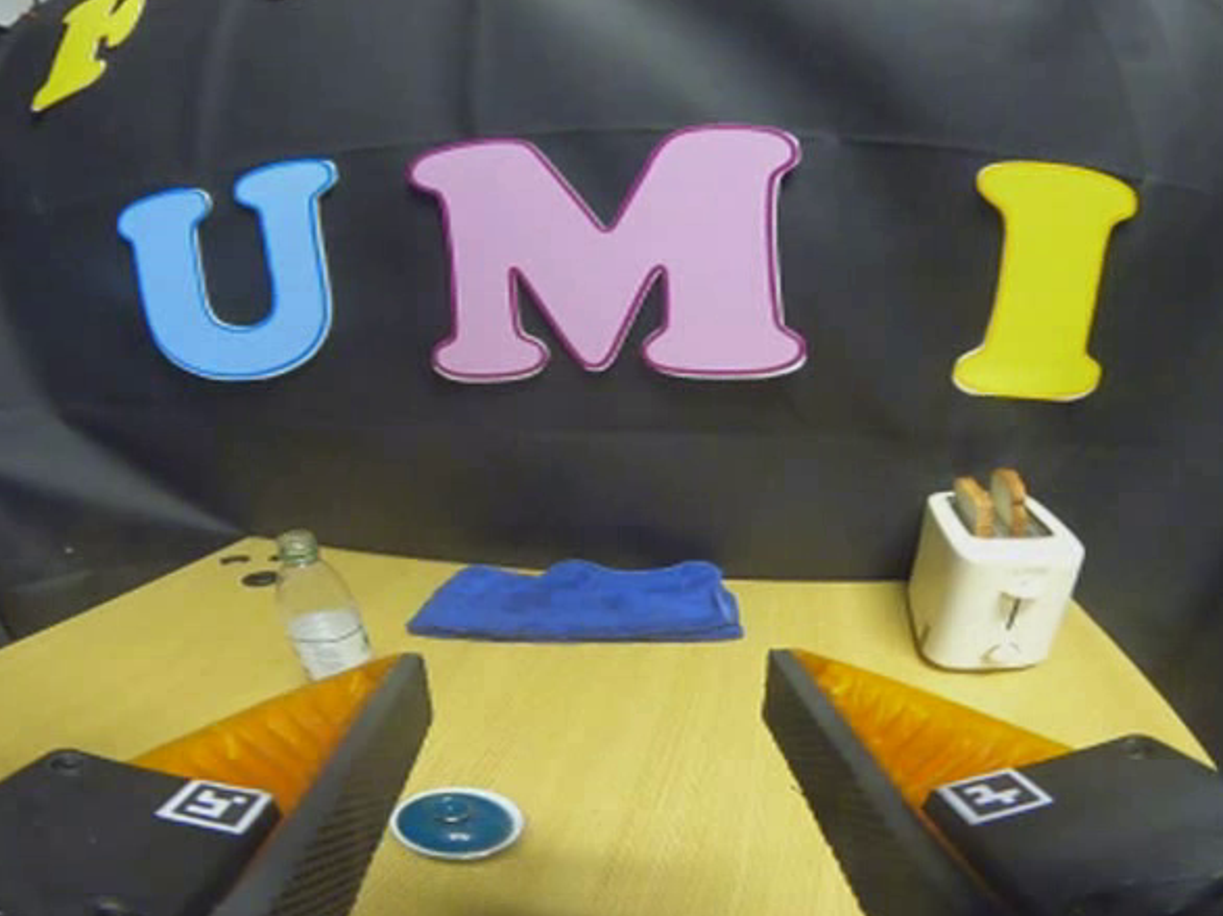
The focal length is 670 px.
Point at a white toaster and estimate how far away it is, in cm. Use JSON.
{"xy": [988, 583], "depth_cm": 46.6}
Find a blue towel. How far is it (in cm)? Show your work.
Position in the image: (579, 604)
Endpoints: (428, 601), (733, 601)
Apparent span = 733 − 428 = 305 px
Physical span ≈ 32.9 cm
Distance from the camera = focal length × physical span / apparent span = 670 × 32.9 / 305 = 72.3 cm
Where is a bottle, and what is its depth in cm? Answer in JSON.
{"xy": [320, 610], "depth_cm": 44.9}
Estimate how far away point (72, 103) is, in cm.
66.0
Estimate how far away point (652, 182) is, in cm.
59.5
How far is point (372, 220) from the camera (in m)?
0.658
